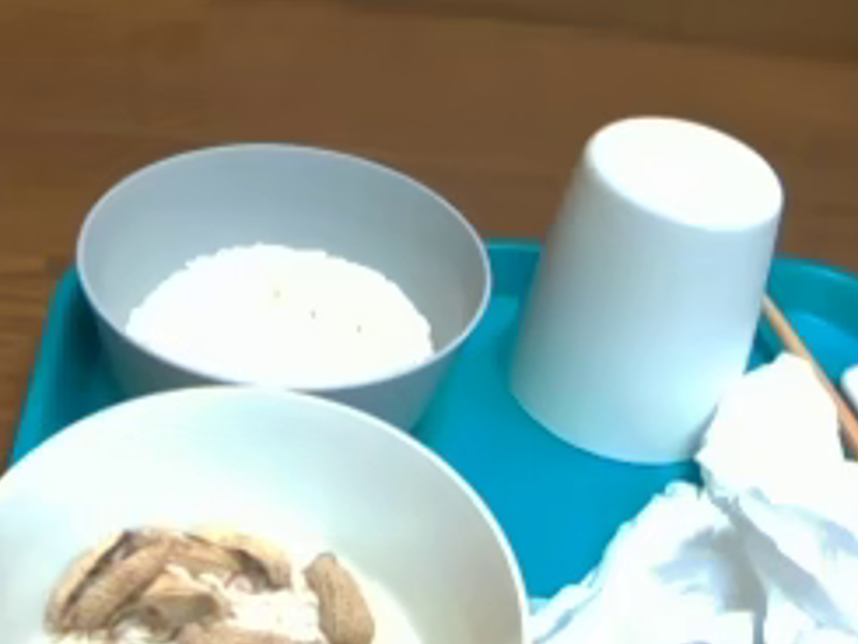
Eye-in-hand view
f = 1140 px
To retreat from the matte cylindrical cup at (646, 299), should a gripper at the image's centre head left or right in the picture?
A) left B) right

A)

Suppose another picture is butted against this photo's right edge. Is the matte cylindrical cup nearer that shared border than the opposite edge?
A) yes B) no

A)

